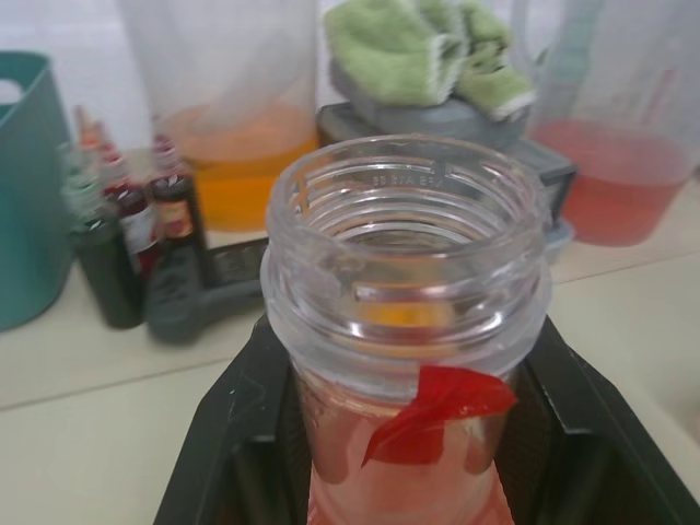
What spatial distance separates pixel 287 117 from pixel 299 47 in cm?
6.2

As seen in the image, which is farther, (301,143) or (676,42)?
(301,143)

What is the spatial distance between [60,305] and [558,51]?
48.9 centimetres

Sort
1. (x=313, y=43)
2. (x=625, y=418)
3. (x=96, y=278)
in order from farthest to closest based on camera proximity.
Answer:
(x=313, y=43), (x=96, y=278), (x=625, y=418)

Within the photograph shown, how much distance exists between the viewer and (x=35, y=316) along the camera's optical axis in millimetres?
342

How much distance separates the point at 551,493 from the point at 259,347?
4.8 cm

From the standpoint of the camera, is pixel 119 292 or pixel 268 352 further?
pixel 119 292

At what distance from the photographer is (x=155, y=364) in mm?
313

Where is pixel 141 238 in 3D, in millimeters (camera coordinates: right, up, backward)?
(-163, 20, -343)

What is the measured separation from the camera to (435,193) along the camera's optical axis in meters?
0.074

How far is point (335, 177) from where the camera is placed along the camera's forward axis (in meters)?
0.073

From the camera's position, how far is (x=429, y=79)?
331 mm

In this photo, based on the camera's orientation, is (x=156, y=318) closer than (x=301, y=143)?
Yes

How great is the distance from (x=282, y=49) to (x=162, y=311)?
0.239 metres

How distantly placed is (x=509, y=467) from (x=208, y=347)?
0.295 metres

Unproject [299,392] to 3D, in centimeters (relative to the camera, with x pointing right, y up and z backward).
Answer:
(-0.7, -1.9, -6.4)

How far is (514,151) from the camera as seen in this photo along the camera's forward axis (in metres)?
0.399

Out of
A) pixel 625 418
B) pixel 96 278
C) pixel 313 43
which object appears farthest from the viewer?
pixel 313 43

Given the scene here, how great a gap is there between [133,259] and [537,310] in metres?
0.331

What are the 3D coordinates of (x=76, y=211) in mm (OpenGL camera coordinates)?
(-180, 35, -285)

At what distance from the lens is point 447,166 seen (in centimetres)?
7.3

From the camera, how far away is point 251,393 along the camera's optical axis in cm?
6.1

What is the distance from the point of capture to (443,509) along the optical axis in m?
0.069
